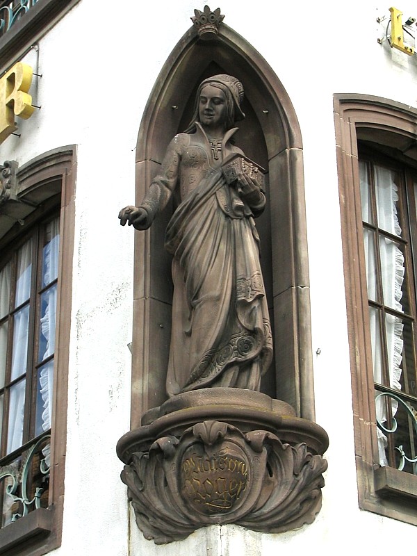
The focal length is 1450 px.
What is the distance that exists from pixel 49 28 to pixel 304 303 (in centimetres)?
420

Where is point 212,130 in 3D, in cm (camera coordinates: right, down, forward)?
(3, -105, 1027)

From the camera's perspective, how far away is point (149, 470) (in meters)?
9.22

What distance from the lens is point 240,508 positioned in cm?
888

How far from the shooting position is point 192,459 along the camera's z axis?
892 centimetres

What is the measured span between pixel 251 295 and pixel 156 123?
1.98 metres

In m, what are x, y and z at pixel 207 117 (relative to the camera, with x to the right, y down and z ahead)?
(-0.01, -1.14, 10.25)

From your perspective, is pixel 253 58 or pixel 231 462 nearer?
pixel 231 462

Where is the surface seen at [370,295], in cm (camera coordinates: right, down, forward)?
(120, 13, 1077)

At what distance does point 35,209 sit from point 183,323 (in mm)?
3035

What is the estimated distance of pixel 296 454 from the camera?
9.11 m

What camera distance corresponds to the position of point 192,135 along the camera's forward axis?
33.8 feet

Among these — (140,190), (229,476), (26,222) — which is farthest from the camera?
(26,222)

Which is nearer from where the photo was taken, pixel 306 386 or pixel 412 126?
pixel 306 386

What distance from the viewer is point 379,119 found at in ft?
36.4

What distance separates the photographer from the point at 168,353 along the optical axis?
9930 millimetres

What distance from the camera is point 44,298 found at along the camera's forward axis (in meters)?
11.9

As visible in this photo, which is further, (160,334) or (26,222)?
(26,222)

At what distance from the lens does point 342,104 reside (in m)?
10.8

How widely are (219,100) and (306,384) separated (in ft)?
7.06

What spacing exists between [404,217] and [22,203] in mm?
3228

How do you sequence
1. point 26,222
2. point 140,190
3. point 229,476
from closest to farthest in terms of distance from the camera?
point 229,476 < point 140,190 < point 26,222

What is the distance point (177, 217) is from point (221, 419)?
1.59m
